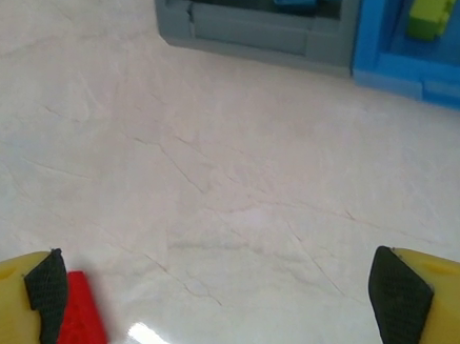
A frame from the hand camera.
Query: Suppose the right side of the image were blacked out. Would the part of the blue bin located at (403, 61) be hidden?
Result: yes
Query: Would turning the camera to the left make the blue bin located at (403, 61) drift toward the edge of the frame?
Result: yes
